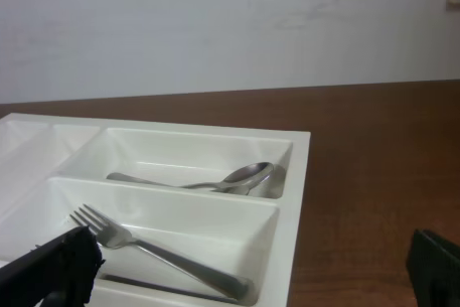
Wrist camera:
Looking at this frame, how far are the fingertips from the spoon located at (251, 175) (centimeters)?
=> about 27.3 centimeters
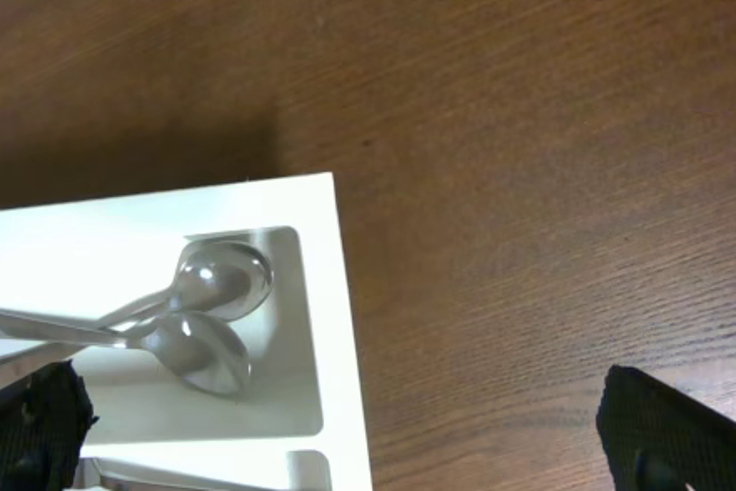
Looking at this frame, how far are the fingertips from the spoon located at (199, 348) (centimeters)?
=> about 19.8 centimeters
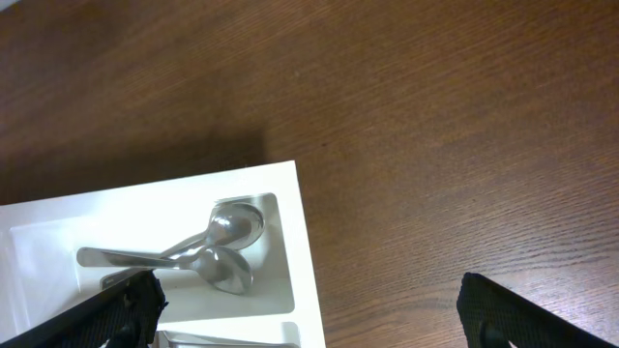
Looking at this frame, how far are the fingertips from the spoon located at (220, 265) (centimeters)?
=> about 20.2 centimeters
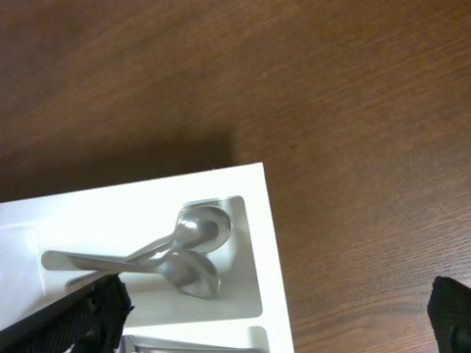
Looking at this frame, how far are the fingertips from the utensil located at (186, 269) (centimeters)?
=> about 20.3 centimeters
